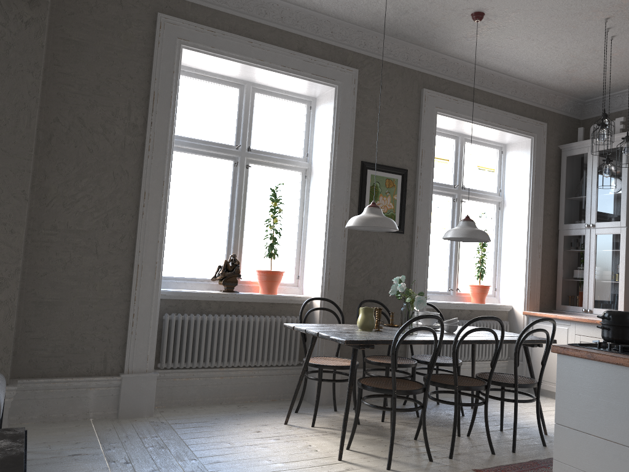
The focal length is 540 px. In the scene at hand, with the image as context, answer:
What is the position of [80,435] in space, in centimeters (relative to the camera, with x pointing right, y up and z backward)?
(-162, -125, -342)

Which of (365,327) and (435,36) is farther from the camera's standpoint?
(435,36)

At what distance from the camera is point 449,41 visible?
4.97 m

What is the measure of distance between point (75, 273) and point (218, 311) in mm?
1155

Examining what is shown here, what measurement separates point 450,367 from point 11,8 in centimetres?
481

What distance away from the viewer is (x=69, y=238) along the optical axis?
3757 mm

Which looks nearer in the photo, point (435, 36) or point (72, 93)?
point (72, 93)

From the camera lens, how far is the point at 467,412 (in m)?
4.70

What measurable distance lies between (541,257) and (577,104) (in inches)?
73.9

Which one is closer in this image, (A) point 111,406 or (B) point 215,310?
(A) point 111,406

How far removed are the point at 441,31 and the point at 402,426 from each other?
10.9ft

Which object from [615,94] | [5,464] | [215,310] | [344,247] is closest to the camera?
[5,464]

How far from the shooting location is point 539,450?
3745 mm

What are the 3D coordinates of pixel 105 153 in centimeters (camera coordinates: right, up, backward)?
(-166, 59, -389)

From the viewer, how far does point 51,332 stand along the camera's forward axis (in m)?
3.69

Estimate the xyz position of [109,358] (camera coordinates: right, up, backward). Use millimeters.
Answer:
(-1622, -871, -3865)

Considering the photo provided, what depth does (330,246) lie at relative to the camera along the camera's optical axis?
15.5ft

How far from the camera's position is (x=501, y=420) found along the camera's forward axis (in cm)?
417

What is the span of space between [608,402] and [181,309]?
3138 millimetres

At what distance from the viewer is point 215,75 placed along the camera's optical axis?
468 centimetres

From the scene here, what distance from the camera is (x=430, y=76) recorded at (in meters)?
5.38

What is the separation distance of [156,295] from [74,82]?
1.61 meters

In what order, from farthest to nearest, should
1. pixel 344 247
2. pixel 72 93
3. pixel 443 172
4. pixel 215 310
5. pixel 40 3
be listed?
pixel 443 172, pixel 344 247, pixel 215 310, pixel 72 93, pixel 40 3
